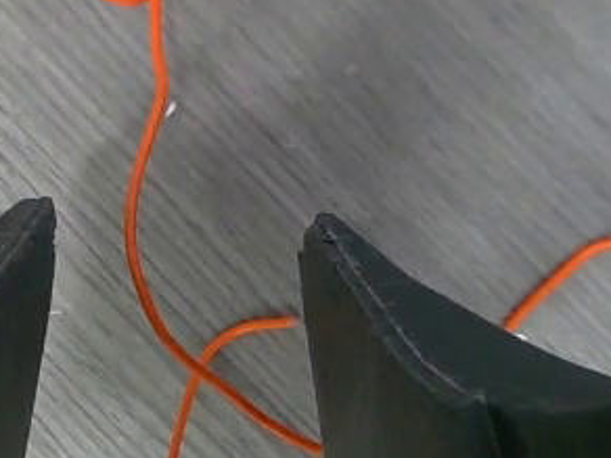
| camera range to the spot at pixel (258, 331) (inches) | 6.6 |
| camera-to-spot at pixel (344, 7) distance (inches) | 6.1 |
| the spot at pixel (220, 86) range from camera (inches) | 6.2 |
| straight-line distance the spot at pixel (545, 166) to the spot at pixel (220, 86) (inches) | 2.5 |
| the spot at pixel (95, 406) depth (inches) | 6.8 |
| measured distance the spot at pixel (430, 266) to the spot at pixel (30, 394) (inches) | 3.1 |
